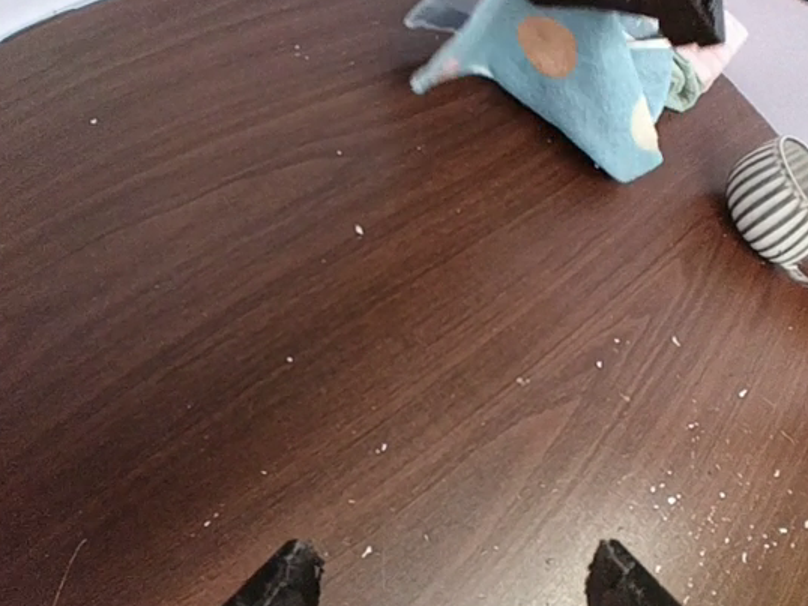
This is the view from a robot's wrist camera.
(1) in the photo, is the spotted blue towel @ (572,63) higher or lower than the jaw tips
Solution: higher
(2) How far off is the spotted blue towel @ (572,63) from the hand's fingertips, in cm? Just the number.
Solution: 28.7
